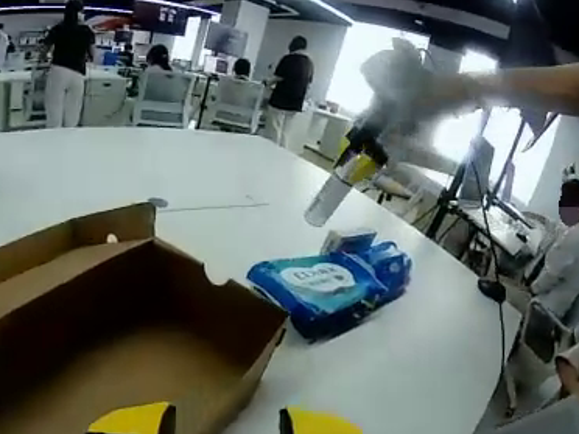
- camera range to the white round table seen at (182, 185): 0.66 metres
- camera range to the brown cardboard shoe box seen at (67, 350): 0.22 metres
- camera range to pixel (126, 84): 2.47 metres
- camera range to pixel (17, 77): 1.95 metres
- camera range to pixel (372, 25): 4.34 metres
- camera range to pixel (369, 330): 0.43 metres
